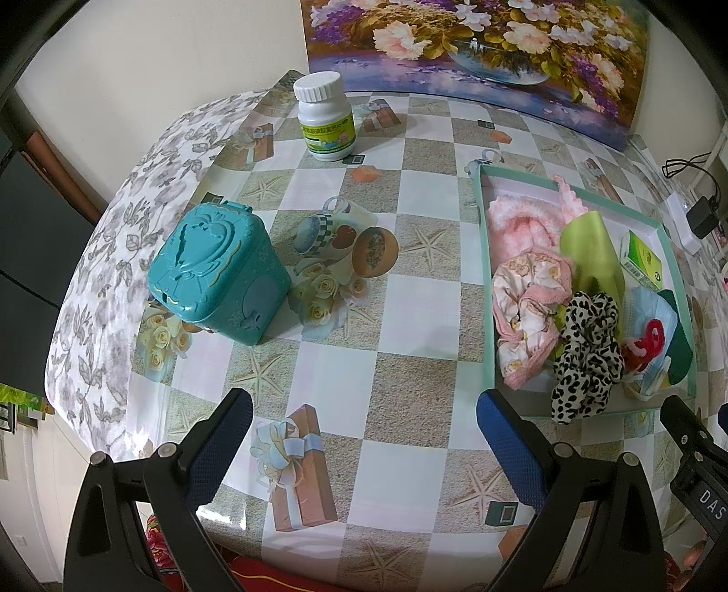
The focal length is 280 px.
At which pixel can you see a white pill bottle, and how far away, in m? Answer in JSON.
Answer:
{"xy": [324, 119], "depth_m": 0.231}

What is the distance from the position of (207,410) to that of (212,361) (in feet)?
0.143

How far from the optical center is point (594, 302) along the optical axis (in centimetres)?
14.4

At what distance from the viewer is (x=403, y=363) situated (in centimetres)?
20.3

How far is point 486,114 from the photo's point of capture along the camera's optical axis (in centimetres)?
30.8

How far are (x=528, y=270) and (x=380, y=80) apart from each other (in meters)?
0.388

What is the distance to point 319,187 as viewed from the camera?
27.6cm

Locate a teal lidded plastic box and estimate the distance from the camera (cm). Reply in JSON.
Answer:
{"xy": [219, 273], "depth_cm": 14.5}

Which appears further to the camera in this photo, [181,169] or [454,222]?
[181,169]

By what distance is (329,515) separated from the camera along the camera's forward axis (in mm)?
161

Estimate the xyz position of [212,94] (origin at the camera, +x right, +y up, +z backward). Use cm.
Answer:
(-35.2, 50.9, -42.9)

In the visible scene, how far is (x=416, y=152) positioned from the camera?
283mm

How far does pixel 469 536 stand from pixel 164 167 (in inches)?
24.97

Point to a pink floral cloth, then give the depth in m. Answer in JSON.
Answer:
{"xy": [528, 296], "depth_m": 0.168}

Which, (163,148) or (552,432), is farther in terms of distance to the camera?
(163,148)

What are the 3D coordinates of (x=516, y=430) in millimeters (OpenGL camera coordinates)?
(51, -39, -76)

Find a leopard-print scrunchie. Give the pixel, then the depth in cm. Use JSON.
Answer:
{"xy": [587, 351], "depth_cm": 14.6}

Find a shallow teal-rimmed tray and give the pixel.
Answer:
[481,255]

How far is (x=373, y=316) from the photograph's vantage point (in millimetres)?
218

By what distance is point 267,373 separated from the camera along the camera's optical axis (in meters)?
0.209

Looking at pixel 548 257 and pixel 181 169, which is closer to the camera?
pixel 548 257

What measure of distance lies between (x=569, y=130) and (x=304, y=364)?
0.537 meters
